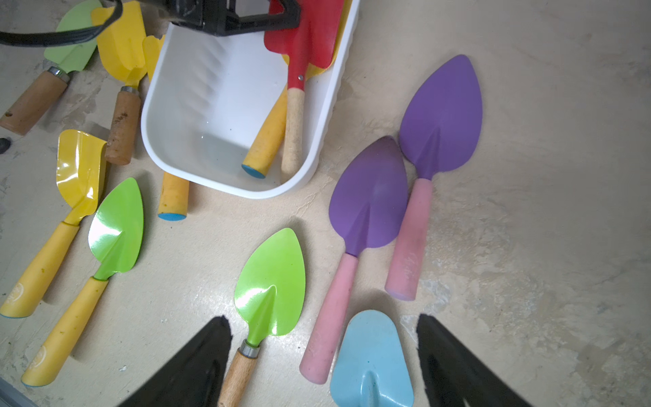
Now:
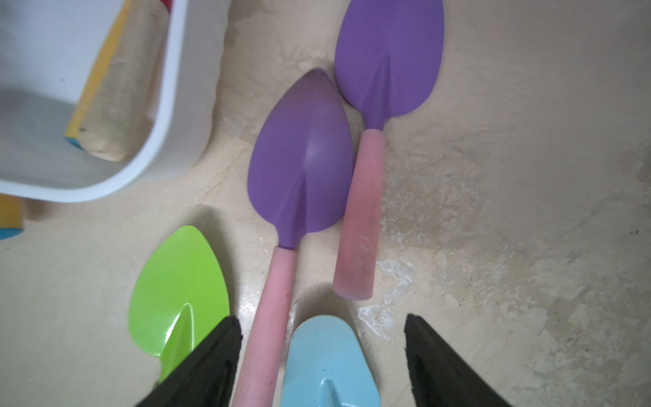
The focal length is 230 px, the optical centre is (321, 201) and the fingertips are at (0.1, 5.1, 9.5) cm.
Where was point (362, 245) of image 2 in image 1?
[410, 259]
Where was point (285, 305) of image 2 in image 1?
[347, 297]
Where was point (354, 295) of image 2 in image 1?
[402, 294]
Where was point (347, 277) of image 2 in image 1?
[397, 280]
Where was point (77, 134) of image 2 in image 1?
[253, 164]
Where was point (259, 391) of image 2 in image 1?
[324, 355]
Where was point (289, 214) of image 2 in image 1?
[356, 231]
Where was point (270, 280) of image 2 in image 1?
[337, 276]
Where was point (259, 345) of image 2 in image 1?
[326, 321]
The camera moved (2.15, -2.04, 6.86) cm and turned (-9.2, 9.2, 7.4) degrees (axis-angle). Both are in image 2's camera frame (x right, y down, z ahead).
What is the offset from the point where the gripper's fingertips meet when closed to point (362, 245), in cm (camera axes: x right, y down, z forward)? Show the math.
In image 1: (410, 259)
Lens distortion: small
With the camera's turn undone = (410, 259) rotated by (9.2, -9.2, -7.4) degrees = (372, 210)
Parallax in y = 210 - 245 = -35 px
Pixels from centre = 210 - 201 = 9 px
Depth = (focal length · move down - pixels from centre · move ahead) / parallax = (230 · (-2.04) - 9 · 6.86) / (-35) = (-469.2 - 61.74) / (-35) = -530.94 / (-35) = 15.2 cm
Right of the camera ≈ 2.7 cm
Down from the camera ≈ 2.7 cm
From the fingertips = (right, down, depth) - fingertips = (2.7, 2.7, 15.2) - (0.1, 5.1, 9.5) = (2.6, -2.4, 5.7) cm
Between the fingers? no
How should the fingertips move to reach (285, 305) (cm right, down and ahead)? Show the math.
In image 1: (347, 297)
Lens distortion: small
With the camera's turn undone = (347, 297) rotated by (9.2, -9.2, -7.4) degrees = (319, 254)
Parallax in y = 254 - 305 = -51 px
Pixels from centre = 254 - 201 = 53 px
Depth = (focal length · move down - pixels from centre · move ahead) / parallax = (230 · (-2.04) - 53 · 6.86) / (-51) = (-469.2 - 363.58) / (-51) = -832.78 / (-51) = 16.3 cm
Right of the camera ≈ -2.5 cm
Down from the camera ≈ 6.9 cm
From the fingertips = (right, down, depth) - fingertips = (-2.5, 6.9, 16.3) - (0.1, 5.1, 9.5) = (-2.6, 1.8, 6.8) cm
Between the fingers? no
